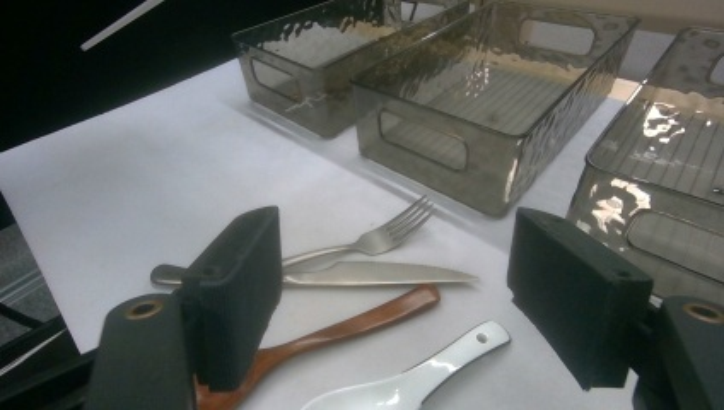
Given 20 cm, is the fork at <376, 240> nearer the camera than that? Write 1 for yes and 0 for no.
0

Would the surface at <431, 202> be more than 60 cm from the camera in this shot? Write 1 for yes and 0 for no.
0

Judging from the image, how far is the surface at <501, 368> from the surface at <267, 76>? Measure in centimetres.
35.0 cm.

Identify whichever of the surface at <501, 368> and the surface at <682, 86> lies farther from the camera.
The surface at <682, 86>.

